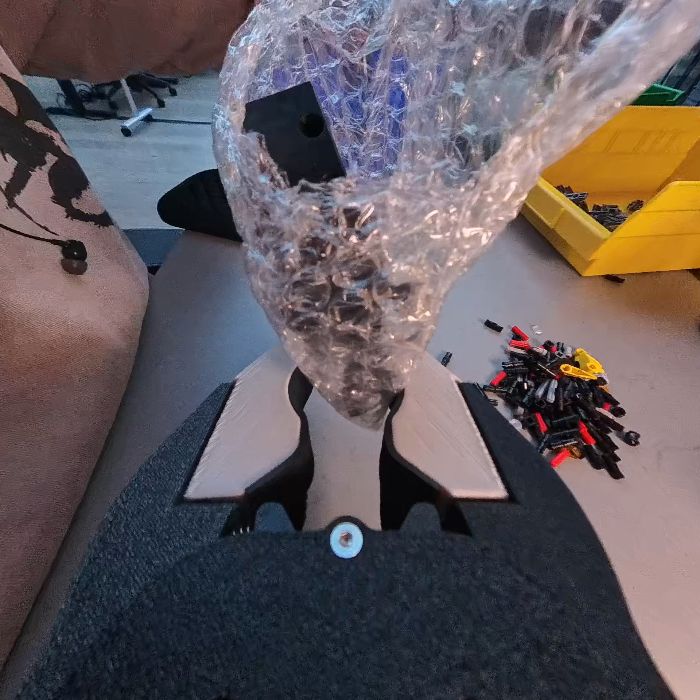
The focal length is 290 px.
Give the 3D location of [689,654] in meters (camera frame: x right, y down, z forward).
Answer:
(0.162, 0.145, 0.140)

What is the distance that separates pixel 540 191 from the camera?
13.30 inches

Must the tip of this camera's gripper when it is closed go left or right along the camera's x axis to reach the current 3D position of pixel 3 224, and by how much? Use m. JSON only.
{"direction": "left", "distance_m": 0.194}

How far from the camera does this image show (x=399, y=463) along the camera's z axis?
7.0 centimetres

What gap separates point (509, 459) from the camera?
0.07 metres

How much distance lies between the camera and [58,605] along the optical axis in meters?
0.14

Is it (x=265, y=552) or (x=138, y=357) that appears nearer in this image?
(x=265, y=552)

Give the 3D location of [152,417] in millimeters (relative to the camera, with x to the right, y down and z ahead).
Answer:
(-134, 46, 200)

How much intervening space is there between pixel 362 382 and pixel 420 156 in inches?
2.23

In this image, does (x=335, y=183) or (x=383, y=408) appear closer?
(x=335, y=183)

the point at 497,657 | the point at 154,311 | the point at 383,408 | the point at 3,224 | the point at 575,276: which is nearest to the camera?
the point at 497,657

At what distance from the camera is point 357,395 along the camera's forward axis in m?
0.09

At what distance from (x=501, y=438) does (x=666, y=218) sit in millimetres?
333

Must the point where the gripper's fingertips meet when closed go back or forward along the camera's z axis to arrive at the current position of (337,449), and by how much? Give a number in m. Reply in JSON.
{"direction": "forward", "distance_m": 0.040}

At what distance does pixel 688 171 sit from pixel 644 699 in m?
0.66

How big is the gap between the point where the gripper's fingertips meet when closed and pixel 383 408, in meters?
0.07

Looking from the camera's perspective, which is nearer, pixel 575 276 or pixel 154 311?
pixel 154 311

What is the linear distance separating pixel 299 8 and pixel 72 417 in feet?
0.72

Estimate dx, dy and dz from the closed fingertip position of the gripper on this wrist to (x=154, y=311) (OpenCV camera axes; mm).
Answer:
(-173, -20, 107)

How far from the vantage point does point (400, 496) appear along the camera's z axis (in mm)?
75

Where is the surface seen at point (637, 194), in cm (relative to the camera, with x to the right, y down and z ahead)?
(43.7, -23.6, 44.7)

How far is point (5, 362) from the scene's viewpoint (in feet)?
0.50

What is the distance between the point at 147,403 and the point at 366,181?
217 mm

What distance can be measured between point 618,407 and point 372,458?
7.57 inches

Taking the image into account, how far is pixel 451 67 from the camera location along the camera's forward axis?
0.206ft

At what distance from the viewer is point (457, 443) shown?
7.4 centimetres

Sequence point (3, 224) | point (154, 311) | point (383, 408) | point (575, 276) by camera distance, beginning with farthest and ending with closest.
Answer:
point (575, 276), point (154, 311), point (3, 224), point (383, 408)
